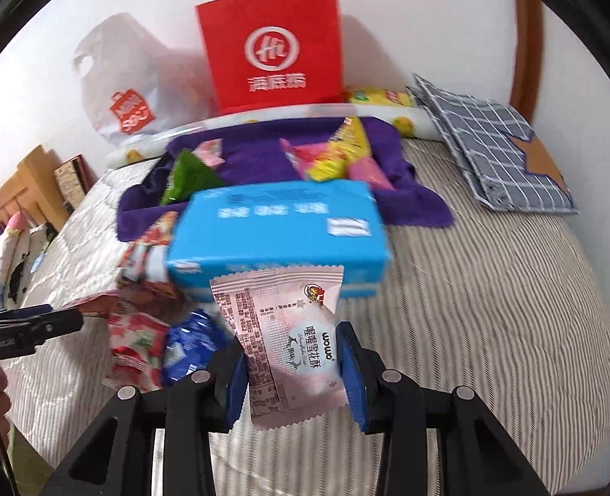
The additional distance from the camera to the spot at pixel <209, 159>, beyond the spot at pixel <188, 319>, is 14.5 centimetres.
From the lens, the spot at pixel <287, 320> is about 10.5 centimetres away.
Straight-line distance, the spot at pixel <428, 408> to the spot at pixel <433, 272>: 16.7 centimetres.
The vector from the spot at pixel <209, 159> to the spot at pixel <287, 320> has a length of 29.1 centimetres.
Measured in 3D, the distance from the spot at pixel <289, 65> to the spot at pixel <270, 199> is 31.0 centimetres.
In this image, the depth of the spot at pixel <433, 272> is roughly 20.7 centimetres.
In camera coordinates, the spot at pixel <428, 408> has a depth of 6.2 centimetres.
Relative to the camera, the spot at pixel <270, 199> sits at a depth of 18.9 centimetres.
